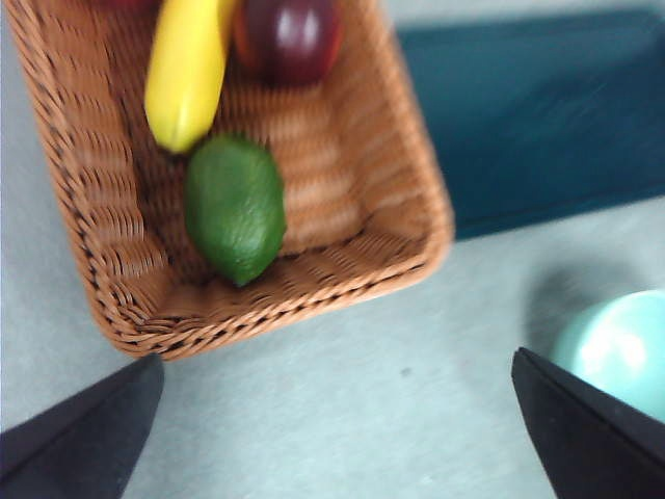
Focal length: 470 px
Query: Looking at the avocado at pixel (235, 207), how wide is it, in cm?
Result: 5.4 cm.
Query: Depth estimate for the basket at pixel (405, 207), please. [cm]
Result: 28.1 cm.
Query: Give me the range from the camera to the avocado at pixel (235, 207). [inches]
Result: 9.8 in.
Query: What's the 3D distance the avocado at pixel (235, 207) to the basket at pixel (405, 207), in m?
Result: 0.100 m.
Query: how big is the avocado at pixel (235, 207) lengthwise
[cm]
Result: 8.5 cm.
